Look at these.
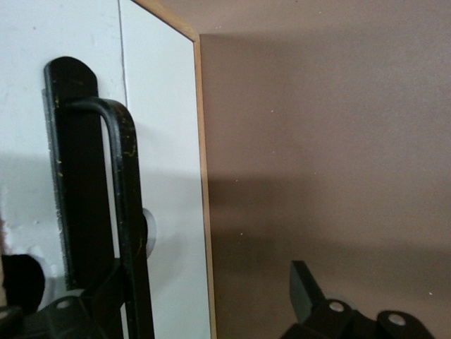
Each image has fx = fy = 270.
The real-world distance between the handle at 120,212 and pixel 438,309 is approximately 26cm.
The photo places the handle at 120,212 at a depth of 13cm.
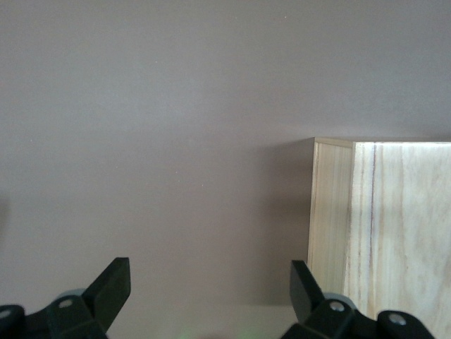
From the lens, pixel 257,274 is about 65cm away.
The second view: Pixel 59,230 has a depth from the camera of 65cm.
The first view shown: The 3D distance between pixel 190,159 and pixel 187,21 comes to 15cm.
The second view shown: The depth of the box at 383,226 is 41cm.
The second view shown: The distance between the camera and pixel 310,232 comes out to 63cm.
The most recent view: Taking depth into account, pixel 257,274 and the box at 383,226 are 33cm apart.
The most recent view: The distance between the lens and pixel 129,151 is 62cm.
